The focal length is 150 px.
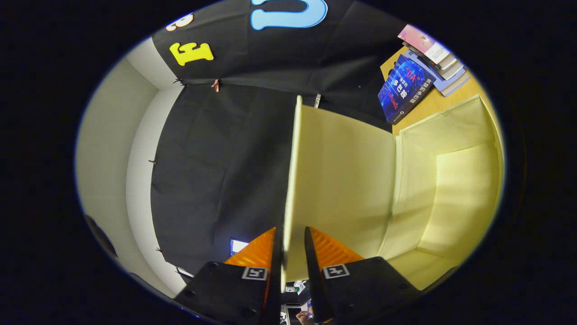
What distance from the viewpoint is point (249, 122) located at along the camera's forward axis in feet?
2.819

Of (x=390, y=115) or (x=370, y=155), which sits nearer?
(x=370, y=155)

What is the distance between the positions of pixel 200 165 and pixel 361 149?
36.17 inches

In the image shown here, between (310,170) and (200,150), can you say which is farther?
(200,150)

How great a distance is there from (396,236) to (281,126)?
2.754 ft

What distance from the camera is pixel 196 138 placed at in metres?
0.824

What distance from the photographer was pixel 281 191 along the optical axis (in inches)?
32.43

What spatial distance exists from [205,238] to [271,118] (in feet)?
3.276

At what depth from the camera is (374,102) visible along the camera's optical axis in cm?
77.4

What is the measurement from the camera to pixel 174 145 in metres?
0.796

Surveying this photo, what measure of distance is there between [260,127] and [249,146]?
153mm

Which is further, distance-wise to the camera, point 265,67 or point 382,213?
point 265,67

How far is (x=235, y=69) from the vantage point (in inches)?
29.16

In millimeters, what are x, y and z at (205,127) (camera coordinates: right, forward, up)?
(-585, 839, 312)

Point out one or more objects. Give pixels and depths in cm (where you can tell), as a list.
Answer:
- open box (451, 180)
- lid (342, 180): 17.9 cm
- black cloth (216, 157): 82.5 cm

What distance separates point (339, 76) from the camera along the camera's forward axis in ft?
2.322

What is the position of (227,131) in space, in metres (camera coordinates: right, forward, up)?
(-0.408, 0.847, 0.267)

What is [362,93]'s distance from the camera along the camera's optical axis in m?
0.784
